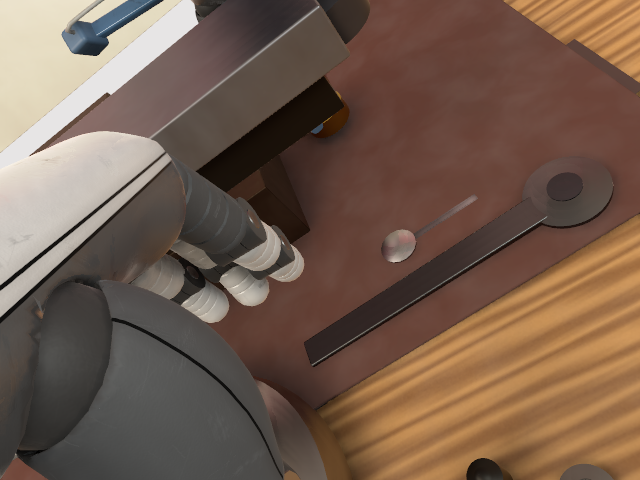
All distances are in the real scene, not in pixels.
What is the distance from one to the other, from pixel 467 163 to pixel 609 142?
0.402 ft

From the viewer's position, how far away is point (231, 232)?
0.210 metres

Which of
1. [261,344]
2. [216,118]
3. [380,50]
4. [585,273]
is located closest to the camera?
[216,118]

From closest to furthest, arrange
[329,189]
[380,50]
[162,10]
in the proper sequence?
[329,189]
[380,50]
[162,10]

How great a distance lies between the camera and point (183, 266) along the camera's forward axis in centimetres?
27.1

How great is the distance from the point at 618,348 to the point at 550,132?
209 millimetres

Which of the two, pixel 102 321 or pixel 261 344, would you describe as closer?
pixel 102 321

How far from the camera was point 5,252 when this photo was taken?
0.091 meters

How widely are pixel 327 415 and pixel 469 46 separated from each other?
428 mm

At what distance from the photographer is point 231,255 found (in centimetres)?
22.6

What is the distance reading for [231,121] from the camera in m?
0.337

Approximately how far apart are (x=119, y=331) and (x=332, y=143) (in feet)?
1.835

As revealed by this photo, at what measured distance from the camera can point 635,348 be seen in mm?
369

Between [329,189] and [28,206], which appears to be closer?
[28,206]

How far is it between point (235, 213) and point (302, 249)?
0.367 metres

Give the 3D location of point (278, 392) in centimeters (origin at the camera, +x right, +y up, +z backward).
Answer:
(-3.6, -13.2, -46.1)

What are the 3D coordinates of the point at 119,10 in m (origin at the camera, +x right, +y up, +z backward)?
(-0.146, 0.168, -0.389)

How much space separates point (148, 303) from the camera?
10.6 centimetres

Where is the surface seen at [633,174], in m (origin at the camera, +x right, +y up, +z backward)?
(0.252, 0.053, -0.428)

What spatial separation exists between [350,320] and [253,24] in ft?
0.894

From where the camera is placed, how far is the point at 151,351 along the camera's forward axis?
0.100 metres

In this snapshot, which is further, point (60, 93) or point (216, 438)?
point (60, 93)

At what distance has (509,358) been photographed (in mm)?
409
